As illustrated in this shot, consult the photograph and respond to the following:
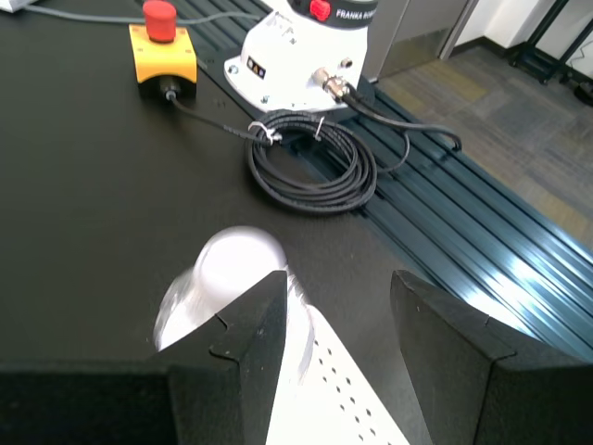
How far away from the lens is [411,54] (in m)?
2.46

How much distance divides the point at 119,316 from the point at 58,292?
0.179ft

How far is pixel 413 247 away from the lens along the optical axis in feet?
1.38

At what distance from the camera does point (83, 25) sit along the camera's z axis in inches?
21.35

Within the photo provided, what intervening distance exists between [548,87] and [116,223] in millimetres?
3650

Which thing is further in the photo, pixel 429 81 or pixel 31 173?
pixel 429 81

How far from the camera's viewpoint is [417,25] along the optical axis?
222.9 centimetres

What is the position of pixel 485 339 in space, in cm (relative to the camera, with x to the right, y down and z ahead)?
(3.2, 2.1, 6.3)

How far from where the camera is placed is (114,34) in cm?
54.7

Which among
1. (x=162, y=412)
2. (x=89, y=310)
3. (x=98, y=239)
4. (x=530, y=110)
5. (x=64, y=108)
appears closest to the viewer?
(x=162, y=412)

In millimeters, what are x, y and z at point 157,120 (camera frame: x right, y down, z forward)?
(-186, -129, 451)

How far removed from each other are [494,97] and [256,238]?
111.23 inches

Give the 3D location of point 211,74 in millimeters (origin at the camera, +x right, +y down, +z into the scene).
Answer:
(-139, -221, 534)

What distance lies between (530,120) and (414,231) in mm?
2669

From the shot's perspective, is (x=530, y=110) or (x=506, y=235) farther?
(x=530, y=110)

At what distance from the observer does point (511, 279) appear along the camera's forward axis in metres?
0.43

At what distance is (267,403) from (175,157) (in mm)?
388

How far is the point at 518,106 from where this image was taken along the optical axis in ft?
8.67

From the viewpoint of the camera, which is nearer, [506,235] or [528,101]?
[506,235]

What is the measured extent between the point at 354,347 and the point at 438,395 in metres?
0.26

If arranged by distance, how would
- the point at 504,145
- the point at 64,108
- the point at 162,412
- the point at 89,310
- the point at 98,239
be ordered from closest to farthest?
the point at 162,412 < the point at 89,310 < the point at 98,239 < the point at 64,108 < the point at 504,145

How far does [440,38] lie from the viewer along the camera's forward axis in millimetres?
2572

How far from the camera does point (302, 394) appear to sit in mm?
278
